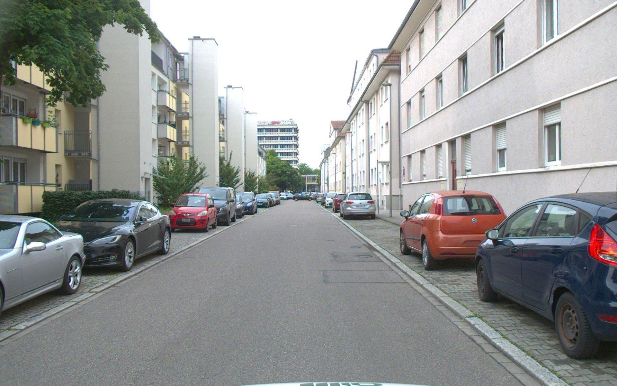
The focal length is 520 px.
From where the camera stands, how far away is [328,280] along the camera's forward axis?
30.4ft

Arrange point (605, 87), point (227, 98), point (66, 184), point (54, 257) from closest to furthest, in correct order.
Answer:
point (54, 257)
point (605, 87)
point (66, 184)
point (227, 98)

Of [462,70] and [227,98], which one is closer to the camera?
[462,70]

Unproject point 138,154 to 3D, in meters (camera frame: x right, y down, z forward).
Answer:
(-9.41, -1.80, 27.99)

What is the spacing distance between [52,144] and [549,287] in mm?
24933

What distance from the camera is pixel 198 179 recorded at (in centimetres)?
4386

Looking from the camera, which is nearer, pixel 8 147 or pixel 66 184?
pixel 8 147

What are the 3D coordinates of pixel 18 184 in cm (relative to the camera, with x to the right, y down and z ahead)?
(-1398, -23, 2461)

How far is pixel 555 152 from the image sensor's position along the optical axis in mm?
13774

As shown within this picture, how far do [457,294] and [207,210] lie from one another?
15548 millimetres

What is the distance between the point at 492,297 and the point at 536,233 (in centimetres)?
159

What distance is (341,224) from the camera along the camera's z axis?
24613 millimetres

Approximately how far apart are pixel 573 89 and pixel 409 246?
5132 mm

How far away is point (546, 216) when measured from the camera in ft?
18.8

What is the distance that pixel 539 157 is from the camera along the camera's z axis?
13.8m

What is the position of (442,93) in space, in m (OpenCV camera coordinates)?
(5.73, -4.05, 22.97)

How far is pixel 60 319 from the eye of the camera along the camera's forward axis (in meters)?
6.97

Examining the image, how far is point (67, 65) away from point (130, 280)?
593 cm

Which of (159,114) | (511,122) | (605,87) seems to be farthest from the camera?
(159,114)

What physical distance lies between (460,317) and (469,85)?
14421 millimetres

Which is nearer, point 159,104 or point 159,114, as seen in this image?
point 159,104

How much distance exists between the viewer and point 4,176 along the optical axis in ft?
76.6

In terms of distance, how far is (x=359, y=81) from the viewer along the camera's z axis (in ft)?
189
